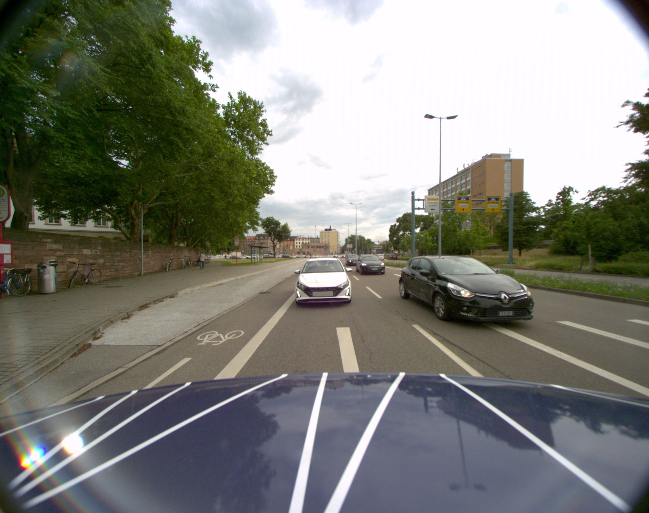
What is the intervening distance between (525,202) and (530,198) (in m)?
0.83

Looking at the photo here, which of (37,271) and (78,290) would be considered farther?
(78,290)

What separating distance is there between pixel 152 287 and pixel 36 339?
22.2 feet

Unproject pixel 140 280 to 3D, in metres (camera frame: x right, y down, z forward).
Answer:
(-10.50, 1.22, 12.90)

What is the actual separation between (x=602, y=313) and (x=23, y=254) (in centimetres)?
1782

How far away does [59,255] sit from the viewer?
30.5 feet

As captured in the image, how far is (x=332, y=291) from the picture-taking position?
6580mm

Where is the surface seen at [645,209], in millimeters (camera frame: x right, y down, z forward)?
(35180, -5413, 25110)

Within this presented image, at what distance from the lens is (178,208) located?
25.3 meters

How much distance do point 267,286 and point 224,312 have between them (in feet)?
19.0

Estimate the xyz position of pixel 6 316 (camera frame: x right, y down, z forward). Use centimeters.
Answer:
(-810, 147, 577)

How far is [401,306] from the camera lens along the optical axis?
23.2ft

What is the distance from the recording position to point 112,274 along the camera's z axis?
1222 centimetres

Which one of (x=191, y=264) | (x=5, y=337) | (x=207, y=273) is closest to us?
(x=5, y=337)

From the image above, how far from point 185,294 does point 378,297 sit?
801 centimetres

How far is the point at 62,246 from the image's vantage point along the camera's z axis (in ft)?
31.0

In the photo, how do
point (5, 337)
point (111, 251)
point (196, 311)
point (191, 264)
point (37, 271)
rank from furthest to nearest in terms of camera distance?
point (191, 264) > point (111, 251) > point (37, 271) > point (196, 311) > point (5, 337)

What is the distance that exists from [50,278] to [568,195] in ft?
178

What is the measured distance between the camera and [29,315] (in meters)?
5.93

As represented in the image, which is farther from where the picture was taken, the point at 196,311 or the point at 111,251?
the point at 111,251

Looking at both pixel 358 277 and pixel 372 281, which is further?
pixel 358 277

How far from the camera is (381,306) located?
7.19 meters

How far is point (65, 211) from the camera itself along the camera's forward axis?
16219 mm
